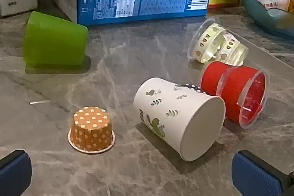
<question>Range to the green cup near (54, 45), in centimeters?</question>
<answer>42.0 centimeters</answer>
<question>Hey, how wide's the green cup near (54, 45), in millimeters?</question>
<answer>85 millimeters</answer>
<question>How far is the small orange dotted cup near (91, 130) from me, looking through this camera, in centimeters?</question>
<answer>30.7 centimeters</answer>
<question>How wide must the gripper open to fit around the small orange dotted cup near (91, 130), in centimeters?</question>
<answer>4.3 centimeters</answer>
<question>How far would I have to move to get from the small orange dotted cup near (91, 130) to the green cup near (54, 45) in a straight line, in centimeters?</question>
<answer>16.1 centimeters</answer>
